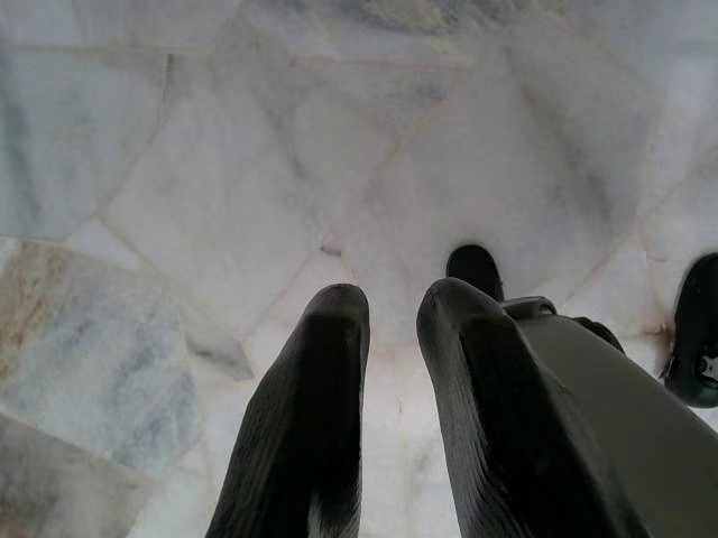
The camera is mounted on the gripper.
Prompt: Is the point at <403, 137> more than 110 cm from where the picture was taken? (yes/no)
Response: no

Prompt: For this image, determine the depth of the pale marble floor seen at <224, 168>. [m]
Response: ~0.676 m

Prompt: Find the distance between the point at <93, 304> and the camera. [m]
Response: ~0.735 m

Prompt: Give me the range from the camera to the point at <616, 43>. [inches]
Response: ~23.0 in

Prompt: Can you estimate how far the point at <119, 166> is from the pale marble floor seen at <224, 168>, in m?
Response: ~0.174 m

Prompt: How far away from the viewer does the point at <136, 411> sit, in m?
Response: ~0.741 m

